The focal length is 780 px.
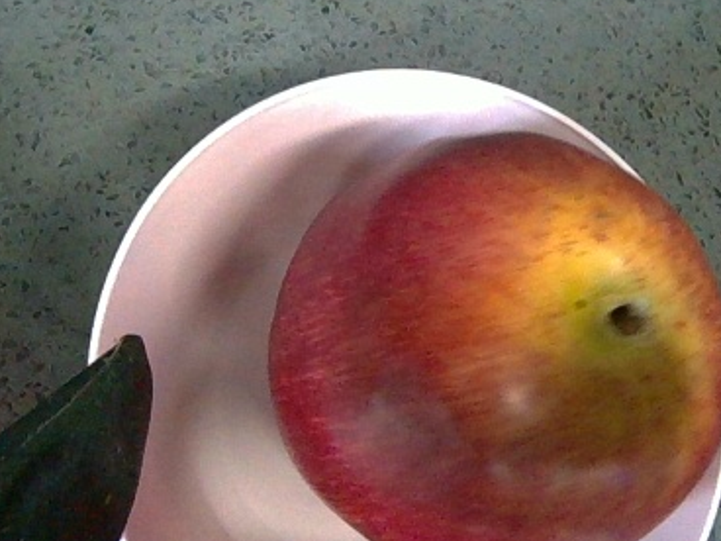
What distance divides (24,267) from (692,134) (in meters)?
0.176

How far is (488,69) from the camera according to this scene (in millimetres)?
210

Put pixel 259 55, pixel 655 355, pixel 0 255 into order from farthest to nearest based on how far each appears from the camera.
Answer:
pixel 259 55, pixel 0 255, pixel 655 355

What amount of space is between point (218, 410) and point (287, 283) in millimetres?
49

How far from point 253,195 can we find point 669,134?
0.120m

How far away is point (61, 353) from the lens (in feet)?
0.567

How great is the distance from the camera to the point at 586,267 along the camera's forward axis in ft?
0.366

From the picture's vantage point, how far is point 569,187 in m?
0.117

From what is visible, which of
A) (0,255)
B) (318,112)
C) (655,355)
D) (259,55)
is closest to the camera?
(655,355)

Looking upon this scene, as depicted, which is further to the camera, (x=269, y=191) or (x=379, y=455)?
(x=269, y=191)

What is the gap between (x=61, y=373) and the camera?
6.77 inches

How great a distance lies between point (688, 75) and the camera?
0.716 ft

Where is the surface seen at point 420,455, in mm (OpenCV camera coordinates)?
(8, 26, 112)

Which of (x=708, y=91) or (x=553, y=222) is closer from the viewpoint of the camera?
(x=553, y=222)

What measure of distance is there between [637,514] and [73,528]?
76mm

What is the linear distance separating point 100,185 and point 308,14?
0.072m

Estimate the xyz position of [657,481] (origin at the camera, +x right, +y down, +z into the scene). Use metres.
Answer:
(0.042, 0.030, 0.113)

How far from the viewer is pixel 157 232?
0.147 m

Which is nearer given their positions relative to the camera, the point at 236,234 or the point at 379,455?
the point at 379,455

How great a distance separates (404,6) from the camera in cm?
21.3

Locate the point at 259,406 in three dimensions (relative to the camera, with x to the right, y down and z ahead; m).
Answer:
(-0.022, 0.029, 0.173)

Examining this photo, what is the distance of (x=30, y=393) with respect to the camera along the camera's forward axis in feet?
0.560
